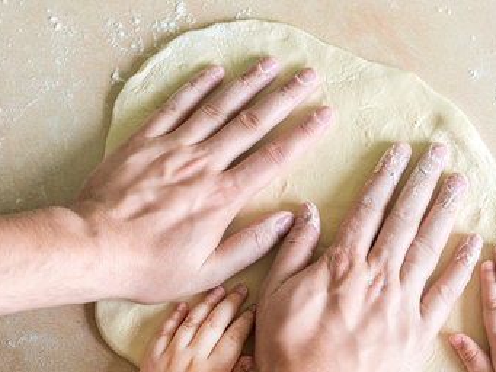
Does the width of the dough at x=332, y=173 exceed 10 cm? Answer: yes
How far from the camera would you say the dough at x=332, y=173 is? Roughly is fine. Answer: 50 cm
